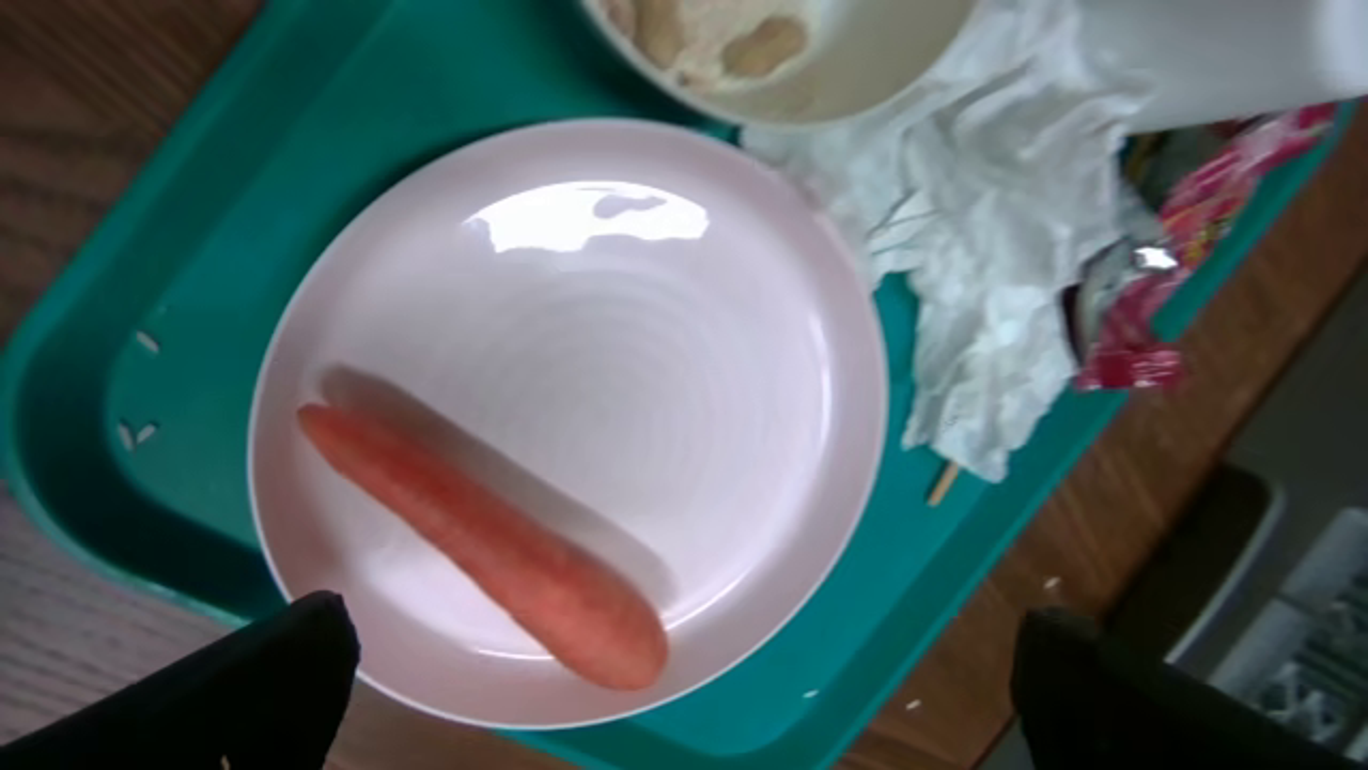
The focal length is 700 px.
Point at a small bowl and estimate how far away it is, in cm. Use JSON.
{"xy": [877, 39], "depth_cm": 18.5}
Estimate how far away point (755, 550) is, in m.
0.251
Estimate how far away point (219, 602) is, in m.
0.182
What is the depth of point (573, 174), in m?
0.188
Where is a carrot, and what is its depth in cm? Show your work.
Location: (578, 606)
Edge pixels: (346, 411), (659, 677)
Size in pixels = sqrt((659 - 346)^2 + (677 - 411)^2) = 411 px
Real size: about 12.6 cm
Depth = focal length * real size / size in pixels = 700 * 12.6 / 411 = 21.5 cm
